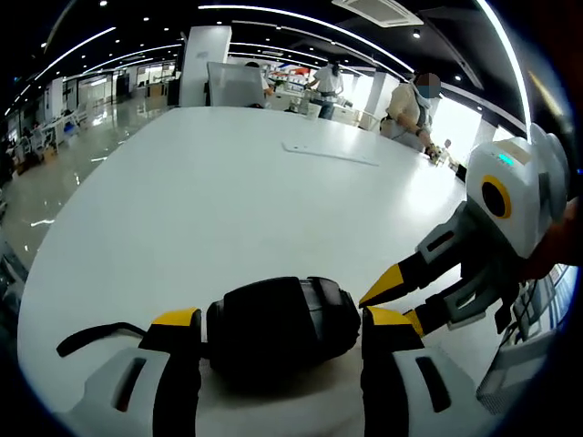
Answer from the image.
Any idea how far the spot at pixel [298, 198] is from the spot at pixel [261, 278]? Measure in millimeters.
156 millimeters
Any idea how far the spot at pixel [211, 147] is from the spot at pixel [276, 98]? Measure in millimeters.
2816 millimeters
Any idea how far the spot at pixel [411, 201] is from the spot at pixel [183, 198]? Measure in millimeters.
490 millimeters
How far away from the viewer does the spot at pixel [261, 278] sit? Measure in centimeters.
18.4 centimeters
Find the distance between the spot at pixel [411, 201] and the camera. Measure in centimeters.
41.4 centimeters
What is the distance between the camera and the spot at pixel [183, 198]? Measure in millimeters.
248 millimeters
